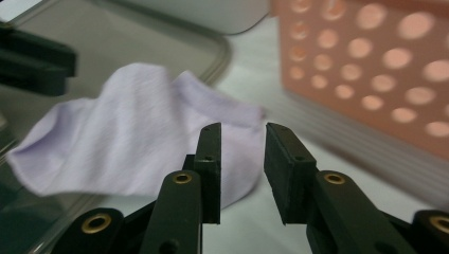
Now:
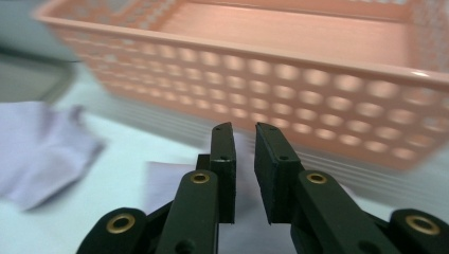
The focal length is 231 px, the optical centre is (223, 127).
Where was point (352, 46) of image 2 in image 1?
out of view
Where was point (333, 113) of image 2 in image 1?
out of view
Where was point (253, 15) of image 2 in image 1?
out of view
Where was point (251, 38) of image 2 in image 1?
out of view
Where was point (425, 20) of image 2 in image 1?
out of view
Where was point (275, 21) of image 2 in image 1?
out of view
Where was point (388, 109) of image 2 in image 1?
out of view
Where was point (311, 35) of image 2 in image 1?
out of view
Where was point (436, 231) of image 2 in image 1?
on the gripper
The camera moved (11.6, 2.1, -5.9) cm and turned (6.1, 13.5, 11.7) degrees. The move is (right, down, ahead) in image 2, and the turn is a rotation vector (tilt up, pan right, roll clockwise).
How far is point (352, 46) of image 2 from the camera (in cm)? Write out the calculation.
In image 1: out of view, so can't triangulate
Depth: about 23.3 cm
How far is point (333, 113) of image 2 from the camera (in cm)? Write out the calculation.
In image 1: out of view, so can't triangulate
Depth: about 13.1 cm
